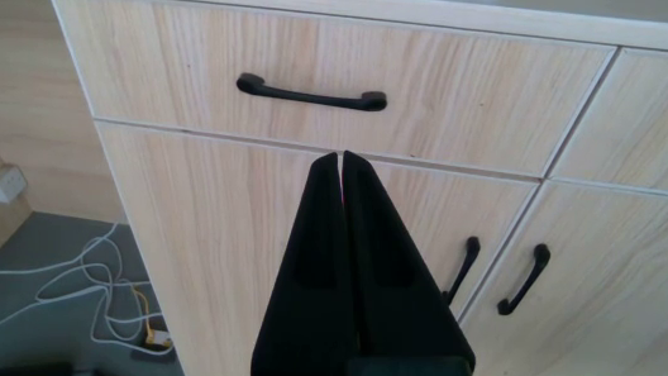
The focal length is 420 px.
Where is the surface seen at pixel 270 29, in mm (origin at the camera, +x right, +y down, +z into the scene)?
(-47, -117, 304)

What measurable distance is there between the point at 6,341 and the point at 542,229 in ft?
4.097

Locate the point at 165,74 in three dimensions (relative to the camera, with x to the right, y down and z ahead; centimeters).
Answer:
(-14.1, -9.5, 34.0)

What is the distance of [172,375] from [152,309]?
189mm

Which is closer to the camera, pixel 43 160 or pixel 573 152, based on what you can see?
pixel 573 152

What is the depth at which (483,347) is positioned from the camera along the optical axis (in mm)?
588

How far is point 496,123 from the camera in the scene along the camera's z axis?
13.39 inches

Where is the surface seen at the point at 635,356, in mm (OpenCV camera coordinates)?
(387, 216, 563)

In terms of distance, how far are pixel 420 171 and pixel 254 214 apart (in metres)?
0.183

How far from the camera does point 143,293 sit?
3.716 feet

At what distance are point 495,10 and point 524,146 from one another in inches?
4.76

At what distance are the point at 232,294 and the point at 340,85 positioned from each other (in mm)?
365

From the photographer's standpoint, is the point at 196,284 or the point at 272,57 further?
the point at 196,284

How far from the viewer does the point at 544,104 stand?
1.064 ft

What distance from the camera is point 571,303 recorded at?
497 mm

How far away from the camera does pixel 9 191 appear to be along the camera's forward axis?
1.145 metres

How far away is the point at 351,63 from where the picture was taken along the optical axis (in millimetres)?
317

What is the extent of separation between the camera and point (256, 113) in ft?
1.174

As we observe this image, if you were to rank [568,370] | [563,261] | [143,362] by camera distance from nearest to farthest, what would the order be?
[563,261], [568,370], [143,362]

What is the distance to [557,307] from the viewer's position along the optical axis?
0.503 m

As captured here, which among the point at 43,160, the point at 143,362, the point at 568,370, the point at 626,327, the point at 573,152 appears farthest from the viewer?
the point at 43,160

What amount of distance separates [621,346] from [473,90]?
1.433ft

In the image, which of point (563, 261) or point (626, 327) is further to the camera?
point (626, 327)
